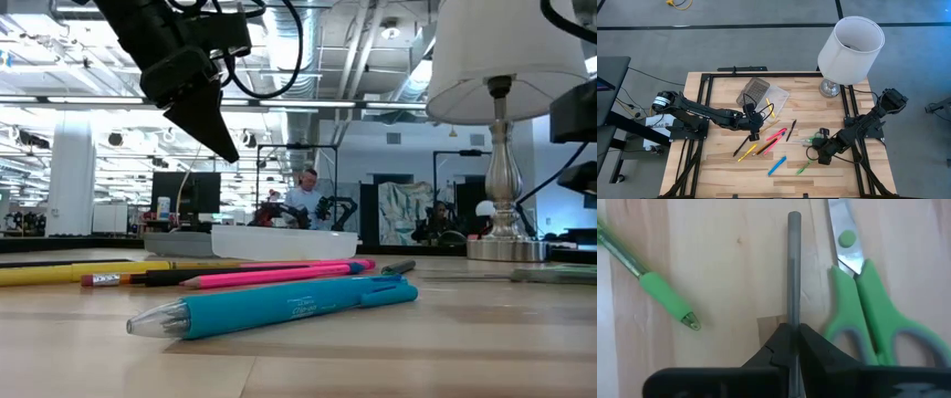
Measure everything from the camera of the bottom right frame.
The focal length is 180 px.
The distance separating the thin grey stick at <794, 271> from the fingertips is 3.7 centimetres.
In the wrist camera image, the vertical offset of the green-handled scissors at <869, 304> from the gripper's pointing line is 1.4 centimetres up.
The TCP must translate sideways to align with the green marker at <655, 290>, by 8.3 centimetres to the left.
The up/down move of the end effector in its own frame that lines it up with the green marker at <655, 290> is 2.3 centimetres up.
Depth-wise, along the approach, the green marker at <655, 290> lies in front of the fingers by 0.8 centimetres.
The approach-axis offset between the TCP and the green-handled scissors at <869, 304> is 0.8 centimetres.
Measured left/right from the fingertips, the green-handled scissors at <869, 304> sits 4.8 centimetres to the right.
